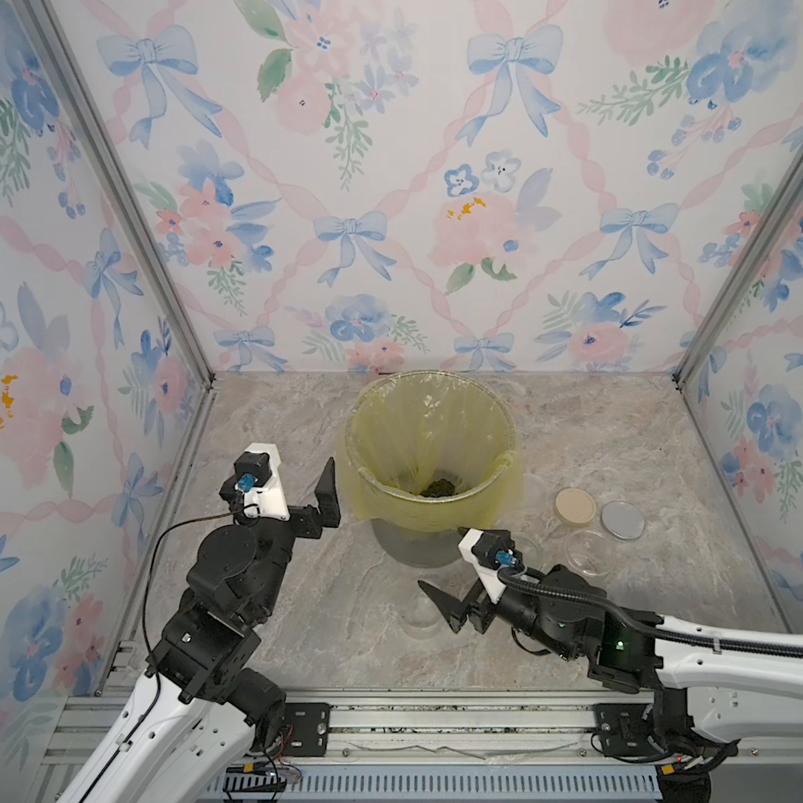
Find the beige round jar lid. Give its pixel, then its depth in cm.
(573, 505), 99.2 cm
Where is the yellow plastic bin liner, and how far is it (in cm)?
(448, 439), 89.6 cm
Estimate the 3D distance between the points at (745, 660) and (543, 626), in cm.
19.3
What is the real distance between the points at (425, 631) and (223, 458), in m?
0.565
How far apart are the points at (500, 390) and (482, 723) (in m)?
0.710
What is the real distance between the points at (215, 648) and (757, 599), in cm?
90.9
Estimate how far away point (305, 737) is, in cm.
75.0
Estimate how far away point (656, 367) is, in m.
1.274
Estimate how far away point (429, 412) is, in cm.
87.4
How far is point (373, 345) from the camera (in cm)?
120.3
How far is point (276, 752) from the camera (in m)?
0.735
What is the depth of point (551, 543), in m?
0.962
